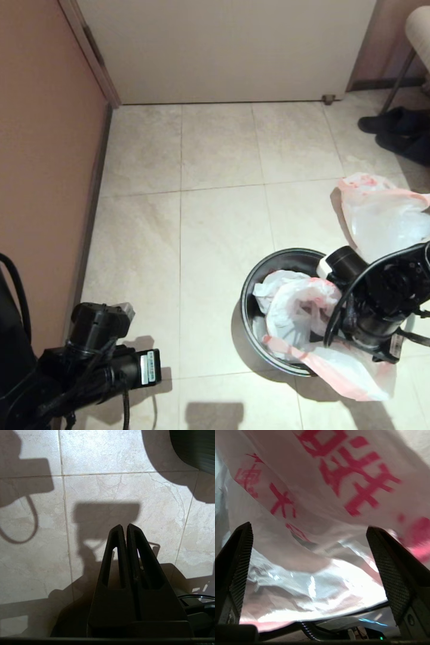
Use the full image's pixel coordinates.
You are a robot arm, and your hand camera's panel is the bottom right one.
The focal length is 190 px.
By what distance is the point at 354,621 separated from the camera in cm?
38.9

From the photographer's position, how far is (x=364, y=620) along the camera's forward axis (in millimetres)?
395

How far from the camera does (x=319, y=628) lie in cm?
35.7

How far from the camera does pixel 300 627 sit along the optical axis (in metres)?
0.34
